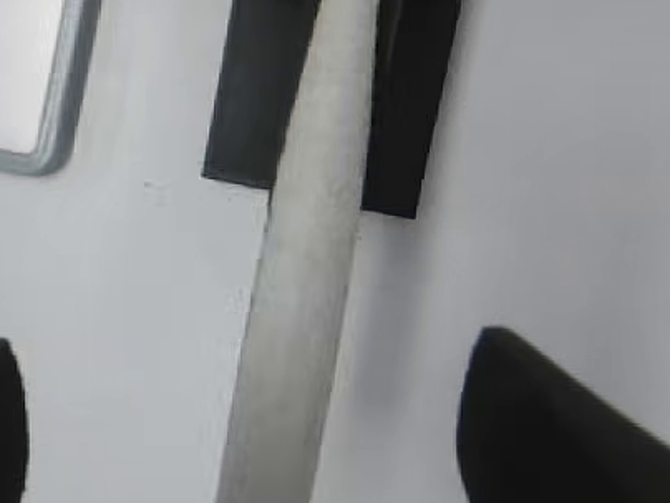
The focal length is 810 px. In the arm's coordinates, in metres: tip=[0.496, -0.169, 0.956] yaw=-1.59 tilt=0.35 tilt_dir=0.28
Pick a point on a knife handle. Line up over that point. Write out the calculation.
Knife handle: at (307, 261)
Spot straight below the gripper: (262, 340)
Offset right in the picture ≈ 0.009 m
Offset up in the picture ≈ 0.015 m
Picture right, in the arm's axes = (cos(yaw), sin(yaw)) = (cos(-1.59), sin(-1.59)) = (-0.019, -1.000)
Picture up, in the arm's axes = (-sin(yaw), cos(yaw)) = (1.000, -0.019)
Move = offset right * picture right + offset up * picture up = 0.009 * (-0.019, -1.000) + 0.015 * (1.000, -0.019) = (0.015, -0.009) m
Goal = tip + move = (0.496, -0.169) + (0.015, -0.009) = (0.511, -0.178) m
Distance to move = sqrt(0.015^2 + (-0.009)^2) = 0.017 m
Lined up before the move (within 0.02 m)? 0.017 < 0.02, so yes
